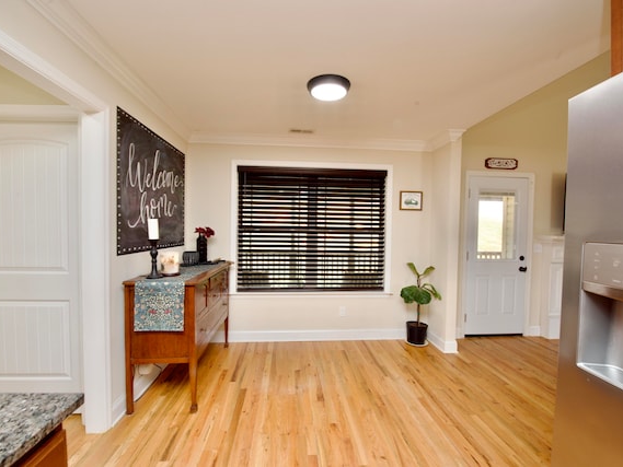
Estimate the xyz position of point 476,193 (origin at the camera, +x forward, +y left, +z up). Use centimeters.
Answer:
(347, -205, 50)

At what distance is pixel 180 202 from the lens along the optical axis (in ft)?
9.53

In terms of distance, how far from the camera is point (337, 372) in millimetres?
2600

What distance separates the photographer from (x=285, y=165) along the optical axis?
3261 mm

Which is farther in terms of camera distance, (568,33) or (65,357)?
(65,357)

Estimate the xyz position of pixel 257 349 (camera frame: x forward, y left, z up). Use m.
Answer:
(3.05, 0.60, -1.29)

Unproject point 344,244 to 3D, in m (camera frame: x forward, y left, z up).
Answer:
(3.43, -0.40, -0.14)

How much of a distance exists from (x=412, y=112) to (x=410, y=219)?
136 cm

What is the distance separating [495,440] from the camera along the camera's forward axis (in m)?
1.82

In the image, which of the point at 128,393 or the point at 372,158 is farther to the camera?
the point at 372,158

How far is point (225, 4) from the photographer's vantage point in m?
1.32

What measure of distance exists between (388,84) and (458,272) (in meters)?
2.33

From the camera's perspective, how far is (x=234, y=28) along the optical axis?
148 cm

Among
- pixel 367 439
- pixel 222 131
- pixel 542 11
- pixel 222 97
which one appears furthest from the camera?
pixel 222 131

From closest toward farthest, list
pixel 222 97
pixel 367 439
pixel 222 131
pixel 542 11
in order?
1. pixel 542 11
2. pixel 367 439
3. pixel 222 97
4. pixel 222 131

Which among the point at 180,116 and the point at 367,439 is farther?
the point at 180,116

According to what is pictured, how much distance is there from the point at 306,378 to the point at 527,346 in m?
2.72

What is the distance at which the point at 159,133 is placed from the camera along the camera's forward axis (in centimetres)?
244

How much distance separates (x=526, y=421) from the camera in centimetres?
199

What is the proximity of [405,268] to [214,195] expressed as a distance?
8.19 feet

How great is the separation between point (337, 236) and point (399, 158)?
1.23 meters

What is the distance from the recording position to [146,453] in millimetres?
1619

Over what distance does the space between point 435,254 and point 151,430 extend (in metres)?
3.11
